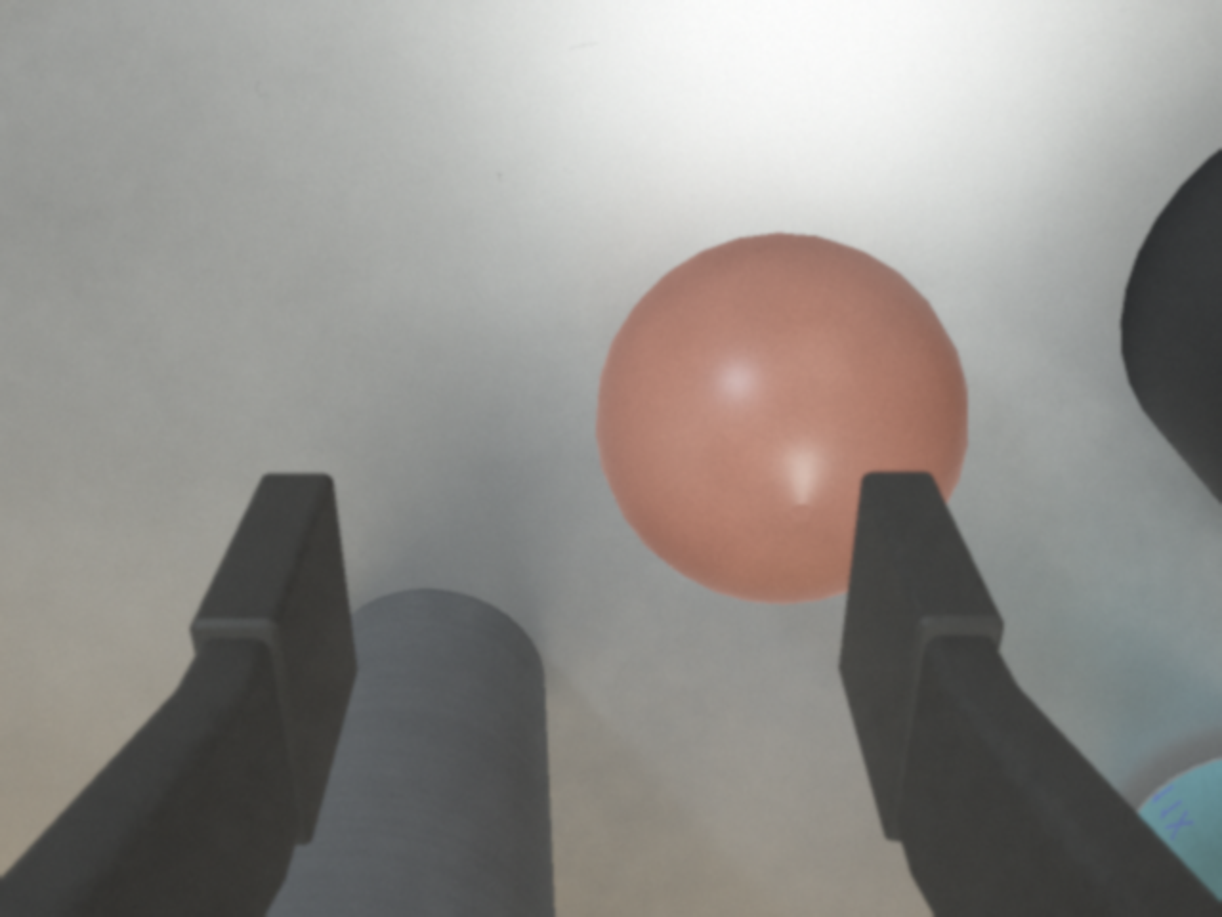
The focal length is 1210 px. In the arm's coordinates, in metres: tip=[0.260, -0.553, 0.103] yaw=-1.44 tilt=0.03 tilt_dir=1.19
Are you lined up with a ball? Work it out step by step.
Ball: pixel (774, 409)
Spot straight below the gripper: (614, 235)
Gap right in the picture ≈ 0.024 m
Gap up in the picture ≈ -0.007 m
Picture right, in the arm's axes = (cos(yaw), sin(yaw)) = (cos(-1.44), sin(-1.44)) = (0.130, -0.991)
Picture up, in the arm's axes = (-sin(yaw), cos(yaw)) = (0.991, 0.130)
Move = gap right · picture right + gap up · picture up = 0.024 · (0.130, -0.991) + (-0.007) · (0.991, 0.130) = (-0.004, -0.025) m
New position = tip + move = (0.260, -0.553) + (-0.004, -0.025) = (0.256, -0.578) m
Distance to move = √((-0.004)² + (-0.025)²) = 0.025 m
Lined up (within 0.02 m)? 0.025 ≥ 0.02, so no
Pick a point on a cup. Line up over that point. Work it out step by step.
Cup: pixel (434, 772)
Spot straight below the gripper: (614, 235)
Gap right in the picture ≈ -0.029 m
Gap up in the picture ≈ -0.076 m
Picture right, in the arm's axes = (cos(yaw), sin(yaw)) = (cos(-1.44), sin(-1.44)) = (0.130, -0.991)
Picture up, in the arm's axes = (-sin(yaw), cos(yaw)) = (0.991, 0.130)
Move = gap right · picture right + gap up · picture up = -0.029 · (0.130, -0.991) + (-0.076) · (0.991, 0.130) = (-0.079, 0.019) m
New position = tip + move = (0.260, -0.553) + (-0.079, 0.019) = (0.181, -0.534) m
Distance to move = √((-0.079)² + 0.019²) = 0.081 m
Already lined up (within 0.02 m)? 0.081 ≥ 0.02, so no
